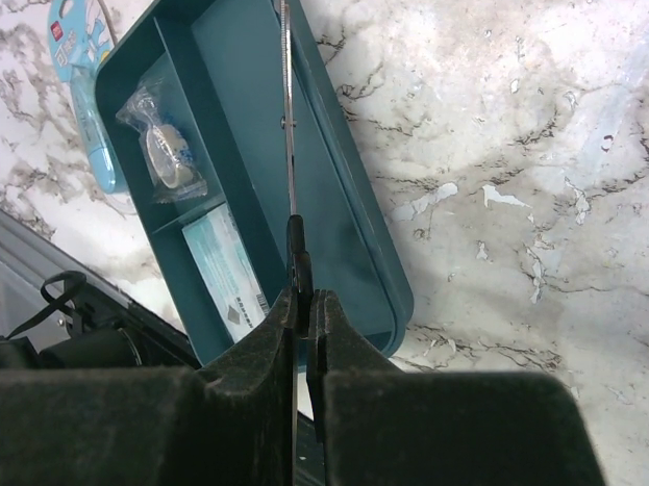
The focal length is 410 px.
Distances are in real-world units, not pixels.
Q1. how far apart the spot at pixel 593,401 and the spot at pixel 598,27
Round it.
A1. ~15 centimeters

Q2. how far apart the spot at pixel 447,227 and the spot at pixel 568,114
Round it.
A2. ~7 centimeters

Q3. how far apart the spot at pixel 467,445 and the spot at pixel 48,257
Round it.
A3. ~49 centimeters

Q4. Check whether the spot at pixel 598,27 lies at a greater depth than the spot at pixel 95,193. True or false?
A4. False

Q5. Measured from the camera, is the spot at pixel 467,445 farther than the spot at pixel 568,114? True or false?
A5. False

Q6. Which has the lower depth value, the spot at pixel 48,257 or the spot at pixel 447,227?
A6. The spot at pixel 447,227

